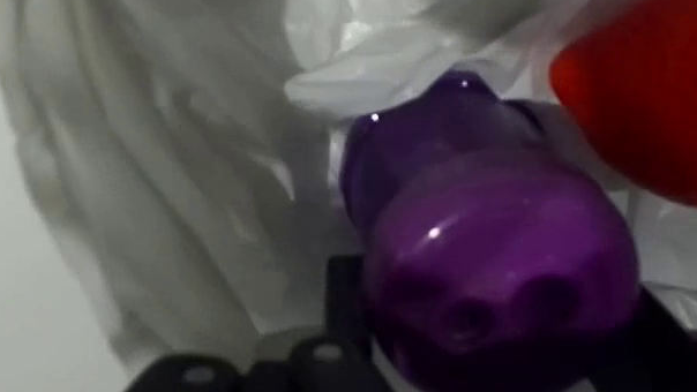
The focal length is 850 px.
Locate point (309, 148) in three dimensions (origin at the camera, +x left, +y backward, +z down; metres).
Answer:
(0.008, -0.172, -0.010)

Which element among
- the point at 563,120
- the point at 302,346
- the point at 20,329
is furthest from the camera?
the point at 20,329

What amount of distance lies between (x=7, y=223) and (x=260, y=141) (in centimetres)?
7.7

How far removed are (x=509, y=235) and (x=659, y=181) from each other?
0.132 feet

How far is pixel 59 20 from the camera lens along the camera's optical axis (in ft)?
0.338

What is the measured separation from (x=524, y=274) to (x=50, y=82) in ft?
0.247

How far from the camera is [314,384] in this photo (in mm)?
117

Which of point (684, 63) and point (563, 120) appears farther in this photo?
point (563, 120)

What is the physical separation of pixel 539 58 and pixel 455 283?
2.19 inches

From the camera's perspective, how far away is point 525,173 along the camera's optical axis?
0.133m

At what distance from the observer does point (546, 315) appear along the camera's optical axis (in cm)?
13.6

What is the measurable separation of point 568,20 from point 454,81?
2.4 cm

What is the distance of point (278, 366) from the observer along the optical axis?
130mm

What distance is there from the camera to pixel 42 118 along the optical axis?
0.103 metres

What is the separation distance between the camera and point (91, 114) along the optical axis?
11.2 centimetres

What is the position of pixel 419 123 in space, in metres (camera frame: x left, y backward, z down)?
(-0.013, -0.155, -0.013)

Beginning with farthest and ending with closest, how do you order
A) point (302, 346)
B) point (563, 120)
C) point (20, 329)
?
point (20, 329)
point (563, 120)
point (302, 346)

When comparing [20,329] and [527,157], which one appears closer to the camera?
[527,157]

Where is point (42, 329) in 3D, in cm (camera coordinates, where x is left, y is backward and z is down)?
(7.9, -21.7, 3.5)

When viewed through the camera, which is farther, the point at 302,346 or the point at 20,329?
the point at 20,329

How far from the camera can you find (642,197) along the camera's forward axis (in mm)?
192

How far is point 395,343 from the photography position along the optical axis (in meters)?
0.139

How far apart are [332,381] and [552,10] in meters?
0.085
